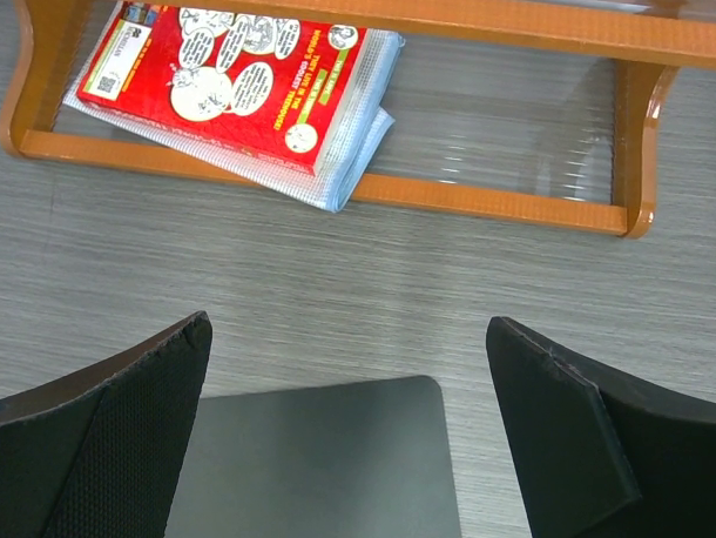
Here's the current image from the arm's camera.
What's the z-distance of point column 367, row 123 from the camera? Roughly 351 mm.
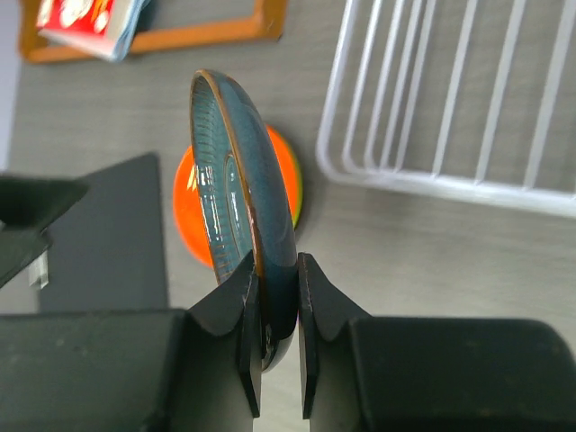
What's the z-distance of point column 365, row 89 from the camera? Roughly 322 mm.
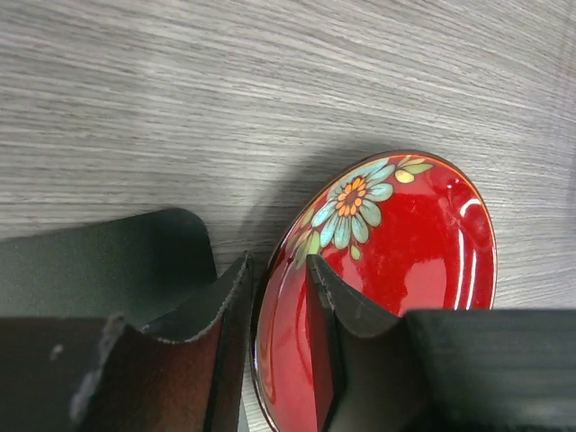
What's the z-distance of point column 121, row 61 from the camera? Roughly 119 mm.
